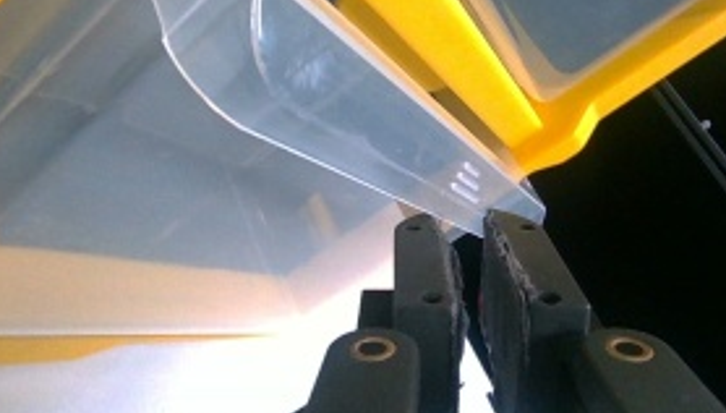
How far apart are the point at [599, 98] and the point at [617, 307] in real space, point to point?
Around 1.016 m.
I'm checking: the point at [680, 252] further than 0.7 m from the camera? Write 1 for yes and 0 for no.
1
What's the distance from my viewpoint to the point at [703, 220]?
Around 0.994 m.
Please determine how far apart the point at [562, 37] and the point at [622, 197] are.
Around 1.042 m.
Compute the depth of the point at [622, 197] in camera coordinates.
Around 1.065 m.
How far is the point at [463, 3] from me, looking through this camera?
Around 0.110 m.
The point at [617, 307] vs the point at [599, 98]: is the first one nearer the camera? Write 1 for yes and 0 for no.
0
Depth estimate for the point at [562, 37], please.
Around 0.131 m.
